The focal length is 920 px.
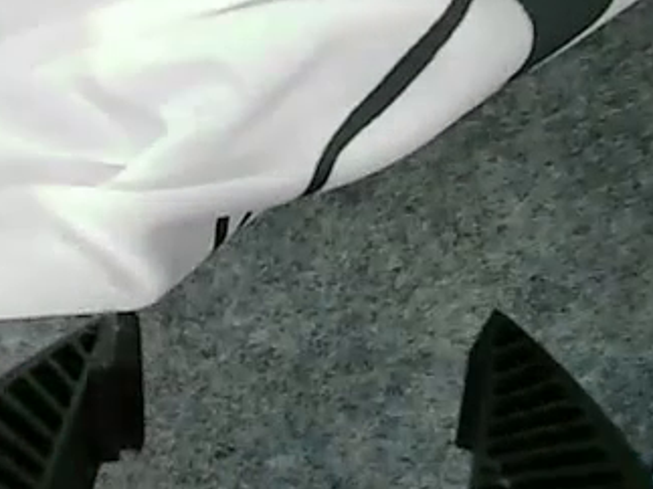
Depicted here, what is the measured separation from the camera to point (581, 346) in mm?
189

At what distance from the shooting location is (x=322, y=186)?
11.9cm

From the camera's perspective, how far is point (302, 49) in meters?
0.114

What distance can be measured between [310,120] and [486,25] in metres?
0.024

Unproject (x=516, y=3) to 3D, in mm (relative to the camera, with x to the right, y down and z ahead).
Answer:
(23, -30, 118)

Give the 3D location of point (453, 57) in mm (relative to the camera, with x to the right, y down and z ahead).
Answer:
(16, -23, 117)

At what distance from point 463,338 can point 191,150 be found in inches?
3.38

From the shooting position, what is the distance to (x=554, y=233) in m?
0.174

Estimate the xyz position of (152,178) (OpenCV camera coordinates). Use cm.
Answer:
(-2.3, -0.9, 11.9)

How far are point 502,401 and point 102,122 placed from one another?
6.0 cm

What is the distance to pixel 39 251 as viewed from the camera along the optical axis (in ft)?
0.389

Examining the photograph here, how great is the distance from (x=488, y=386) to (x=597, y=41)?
0.067 meters

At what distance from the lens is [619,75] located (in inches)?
6.22

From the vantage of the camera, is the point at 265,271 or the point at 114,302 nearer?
the point at 114,302

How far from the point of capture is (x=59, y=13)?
0.378 feet

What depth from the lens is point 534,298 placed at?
0.595 ft

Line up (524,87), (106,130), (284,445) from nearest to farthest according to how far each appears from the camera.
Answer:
1. (106,130)
2. (524,87)
3. (284,445)

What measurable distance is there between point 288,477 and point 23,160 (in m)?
0.109

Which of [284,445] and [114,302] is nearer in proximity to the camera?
[114,302]

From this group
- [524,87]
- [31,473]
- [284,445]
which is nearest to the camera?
[31,473]

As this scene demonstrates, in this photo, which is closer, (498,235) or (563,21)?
(563,21)

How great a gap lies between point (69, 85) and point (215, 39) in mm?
20

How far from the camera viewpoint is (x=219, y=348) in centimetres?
18.1
